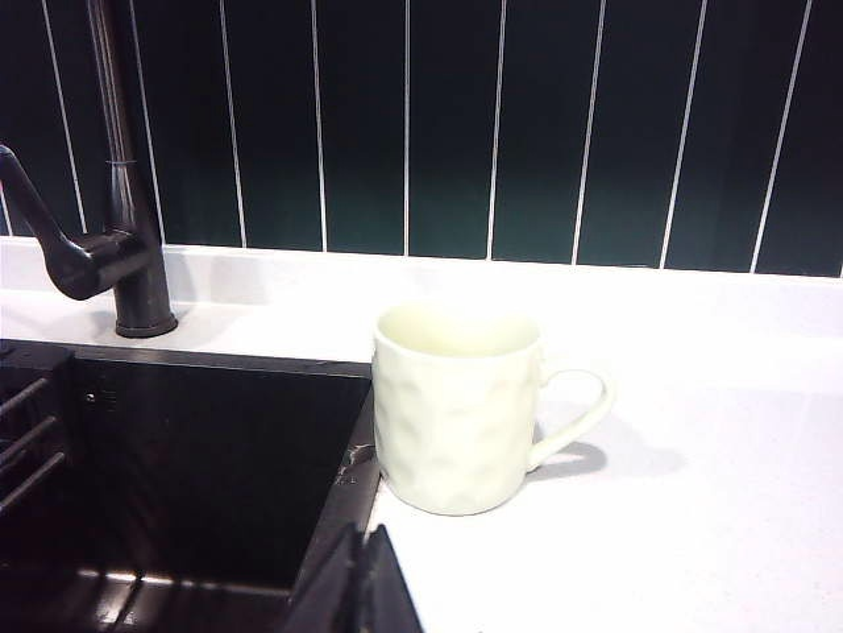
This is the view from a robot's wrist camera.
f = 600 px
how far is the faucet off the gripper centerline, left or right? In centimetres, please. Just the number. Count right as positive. -23.5
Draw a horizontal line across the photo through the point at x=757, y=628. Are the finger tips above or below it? above
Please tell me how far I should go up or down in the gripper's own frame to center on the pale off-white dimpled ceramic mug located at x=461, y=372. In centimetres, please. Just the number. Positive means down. 8.3
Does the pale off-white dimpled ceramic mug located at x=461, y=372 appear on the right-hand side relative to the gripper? yes
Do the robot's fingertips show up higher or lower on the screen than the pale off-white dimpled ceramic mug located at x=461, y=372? lower
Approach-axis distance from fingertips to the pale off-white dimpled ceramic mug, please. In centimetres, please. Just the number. 15.6
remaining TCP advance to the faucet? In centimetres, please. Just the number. 35.1
